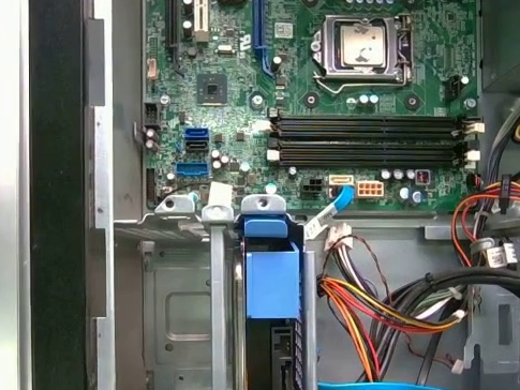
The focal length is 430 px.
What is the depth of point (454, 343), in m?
0.322
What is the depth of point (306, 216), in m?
0.316
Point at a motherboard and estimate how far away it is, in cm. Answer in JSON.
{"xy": [293, 98], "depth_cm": 31.0}
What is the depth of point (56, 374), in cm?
14.7
